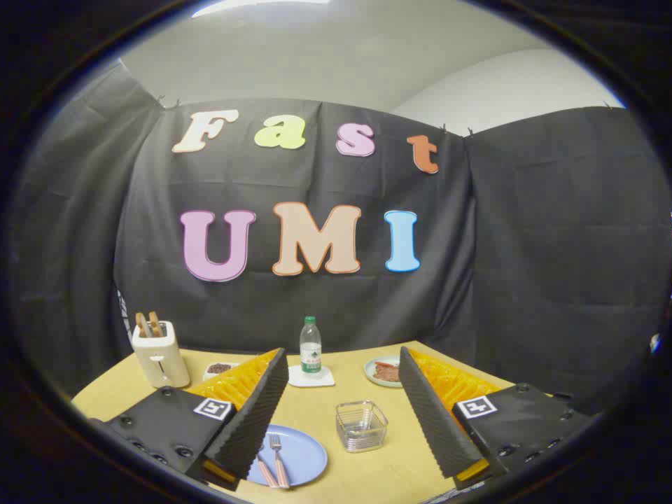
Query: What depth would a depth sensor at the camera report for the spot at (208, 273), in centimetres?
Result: ~78.5 cm
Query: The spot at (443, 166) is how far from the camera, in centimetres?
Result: ~107.1 cm
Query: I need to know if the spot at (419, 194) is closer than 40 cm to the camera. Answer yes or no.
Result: no
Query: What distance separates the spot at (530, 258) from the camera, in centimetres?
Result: ~71.4 cm
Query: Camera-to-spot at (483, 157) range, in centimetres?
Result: ~99.3 cm
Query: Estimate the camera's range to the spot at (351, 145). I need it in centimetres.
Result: ~97.2 cm
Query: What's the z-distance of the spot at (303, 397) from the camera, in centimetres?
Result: ~47.7 cm
